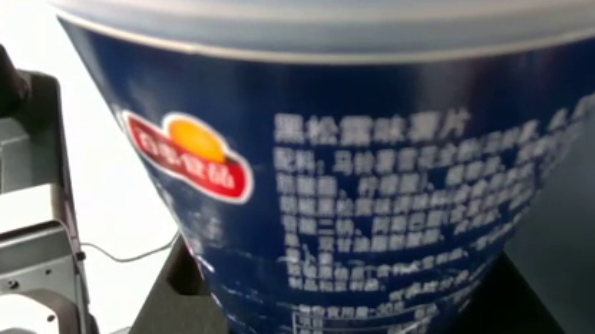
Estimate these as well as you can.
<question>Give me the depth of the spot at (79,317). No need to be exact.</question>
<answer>Approximately 43 cm.</answer>
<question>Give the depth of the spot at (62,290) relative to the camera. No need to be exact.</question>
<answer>Approximately 45 cm.</answer>
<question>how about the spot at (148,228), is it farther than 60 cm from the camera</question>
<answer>Yes.</answer>
